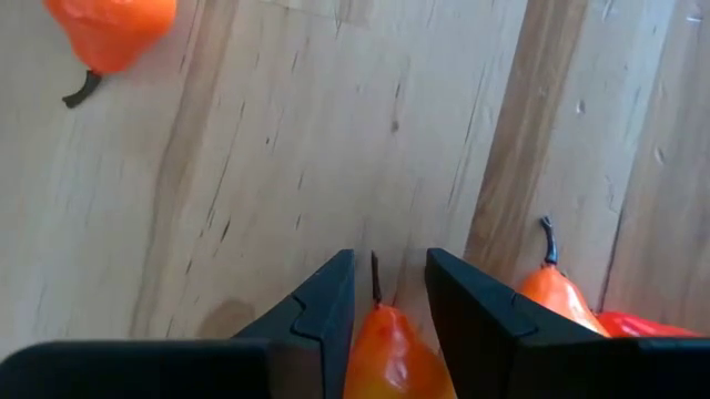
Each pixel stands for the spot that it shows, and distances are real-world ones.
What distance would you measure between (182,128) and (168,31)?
0.103 feet

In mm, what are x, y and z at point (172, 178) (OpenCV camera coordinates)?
(-60, -7, 112)

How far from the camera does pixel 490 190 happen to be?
0.364ft

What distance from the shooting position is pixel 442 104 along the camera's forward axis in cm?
11.2

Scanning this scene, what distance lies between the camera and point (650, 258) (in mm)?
110

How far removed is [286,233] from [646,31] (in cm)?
12.9

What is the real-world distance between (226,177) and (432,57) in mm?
74

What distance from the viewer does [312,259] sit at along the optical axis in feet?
0.36

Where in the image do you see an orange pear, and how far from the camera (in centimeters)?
(387,354), 9.1 centimeters

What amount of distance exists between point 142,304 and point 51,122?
0.212ft

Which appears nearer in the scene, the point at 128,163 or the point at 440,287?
the point at 440,287

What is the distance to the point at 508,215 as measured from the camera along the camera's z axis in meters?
0.11

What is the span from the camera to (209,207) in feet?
0.37

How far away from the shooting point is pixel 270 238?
4.38 inches

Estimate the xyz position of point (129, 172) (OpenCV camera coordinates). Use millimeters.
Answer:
(-73, -9, 112)

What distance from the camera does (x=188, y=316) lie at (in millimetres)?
111

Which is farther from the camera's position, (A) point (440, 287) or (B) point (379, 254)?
(B) point (379, 254)
